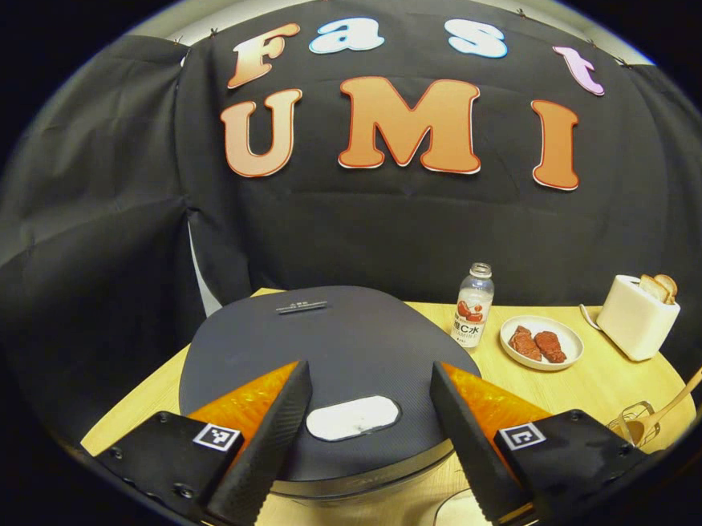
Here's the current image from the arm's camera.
- Judging by depth only, is point x=280, y=354 nearer to the viewer than point x=249, y=91? True or false?
- true
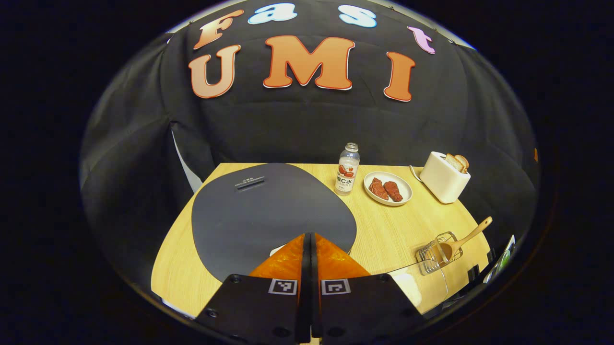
- Judging by depth only, is point x=399, y=94 nearer to the viewer than point x=226, y=190? True or false?
- false
